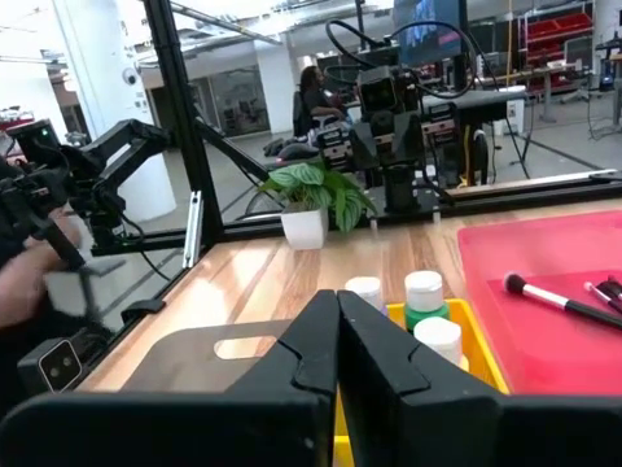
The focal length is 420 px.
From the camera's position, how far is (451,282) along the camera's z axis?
0.52m

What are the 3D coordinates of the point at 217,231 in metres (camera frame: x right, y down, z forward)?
(-0.185, -0.004, 0.821)

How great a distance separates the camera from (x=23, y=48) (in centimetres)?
414.1

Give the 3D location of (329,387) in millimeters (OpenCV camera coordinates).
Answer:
(3, 22, 61)

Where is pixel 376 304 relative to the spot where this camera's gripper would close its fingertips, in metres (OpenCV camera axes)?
(0.041, 0.034, 0.207)

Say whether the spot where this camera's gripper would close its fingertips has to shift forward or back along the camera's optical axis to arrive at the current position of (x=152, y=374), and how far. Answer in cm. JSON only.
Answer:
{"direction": "forward", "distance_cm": 21.8}

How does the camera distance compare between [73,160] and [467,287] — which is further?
[73,160]

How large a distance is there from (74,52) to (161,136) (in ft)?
10.34

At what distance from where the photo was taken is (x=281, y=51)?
4.44m

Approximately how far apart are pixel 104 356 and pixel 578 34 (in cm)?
550.6

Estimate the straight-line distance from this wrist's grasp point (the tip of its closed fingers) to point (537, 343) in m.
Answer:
0.35

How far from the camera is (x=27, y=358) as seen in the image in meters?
0.40

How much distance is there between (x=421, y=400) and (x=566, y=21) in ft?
18.35

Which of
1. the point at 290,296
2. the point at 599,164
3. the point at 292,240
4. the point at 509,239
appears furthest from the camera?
the point at 599,164

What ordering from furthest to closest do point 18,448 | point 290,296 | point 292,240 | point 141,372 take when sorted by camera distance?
1. point 292,240
2. point 290,296
3. point 141,372
4. point 18,448

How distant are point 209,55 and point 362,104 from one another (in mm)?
4311

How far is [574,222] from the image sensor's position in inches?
18.86

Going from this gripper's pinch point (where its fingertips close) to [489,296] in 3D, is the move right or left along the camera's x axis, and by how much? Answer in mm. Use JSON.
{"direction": "right", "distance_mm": 143}

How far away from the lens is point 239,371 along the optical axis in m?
0.35

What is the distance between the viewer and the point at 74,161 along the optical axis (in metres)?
0.77

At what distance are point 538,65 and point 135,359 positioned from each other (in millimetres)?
5237

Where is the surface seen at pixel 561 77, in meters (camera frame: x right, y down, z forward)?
(2.722, -1.698, 4.642)

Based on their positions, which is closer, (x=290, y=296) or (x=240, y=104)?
(x=290, y=296)

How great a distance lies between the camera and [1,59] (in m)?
4.04

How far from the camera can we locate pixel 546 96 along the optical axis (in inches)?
184.66

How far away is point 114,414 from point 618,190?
33.05 inches

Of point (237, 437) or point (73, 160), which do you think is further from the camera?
point (73, 160)
